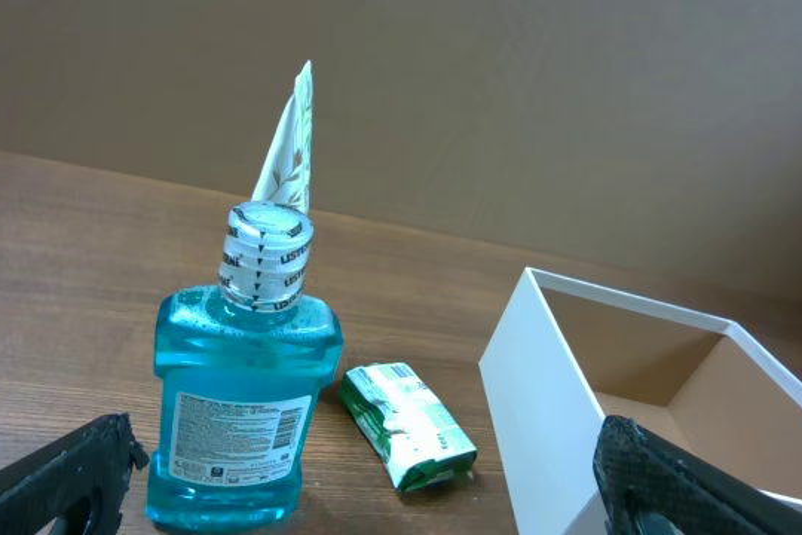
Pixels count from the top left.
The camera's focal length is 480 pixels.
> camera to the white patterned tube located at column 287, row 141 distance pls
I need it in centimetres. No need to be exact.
26cm.
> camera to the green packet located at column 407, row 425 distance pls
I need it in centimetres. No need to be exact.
30cm.
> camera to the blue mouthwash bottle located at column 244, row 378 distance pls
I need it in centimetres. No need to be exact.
19cm.
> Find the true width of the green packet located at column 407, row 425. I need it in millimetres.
55mm.
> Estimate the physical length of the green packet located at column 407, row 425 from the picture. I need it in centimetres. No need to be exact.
9cm.
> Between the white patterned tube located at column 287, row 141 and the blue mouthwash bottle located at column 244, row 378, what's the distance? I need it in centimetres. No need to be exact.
13cm.
